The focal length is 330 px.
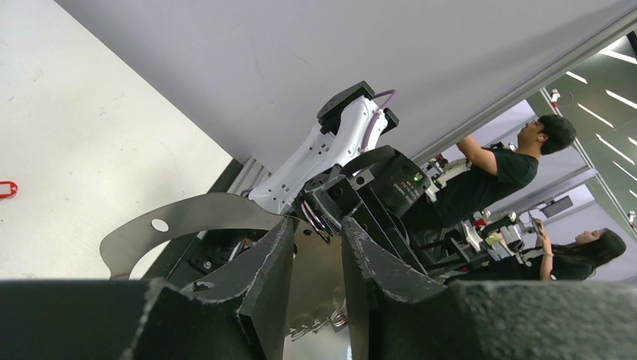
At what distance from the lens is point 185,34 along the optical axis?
0.770 metres

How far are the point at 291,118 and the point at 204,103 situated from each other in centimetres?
23.6

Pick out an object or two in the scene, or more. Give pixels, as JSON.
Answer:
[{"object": "flat silvery band", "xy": [188, 214]}]

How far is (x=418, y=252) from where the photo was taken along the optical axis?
1.986 metres

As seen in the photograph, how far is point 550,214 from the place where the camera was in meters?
2.468

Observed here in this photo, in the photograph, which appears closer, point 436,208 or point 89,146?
point 89,146

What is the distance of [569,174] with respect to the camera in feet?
7.948

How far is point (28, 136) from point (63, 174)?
8.1 centimetres

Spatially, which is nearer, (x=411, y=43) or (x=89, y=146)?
(x=89, y=146)

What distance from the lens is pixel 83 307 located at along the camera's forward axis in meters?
0.032

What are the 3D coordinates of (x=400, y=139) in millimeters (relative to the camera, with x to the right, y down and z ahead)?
(203, -113, 845)

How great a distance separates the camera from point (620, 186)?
3.575 metres

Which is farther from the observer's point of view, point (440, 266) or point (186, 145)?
point (440, 266)

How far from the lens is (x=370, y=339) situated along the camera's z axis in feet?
0.222

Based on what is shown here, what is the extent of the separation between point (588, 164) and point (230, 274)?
3.022 metres

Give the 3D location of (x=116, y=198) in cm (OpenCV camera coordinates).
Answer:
(-36.7, 2.7, 57.8)

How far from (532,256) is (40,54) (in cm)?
310.5

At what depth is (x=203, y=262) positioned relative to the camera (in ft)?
2.055
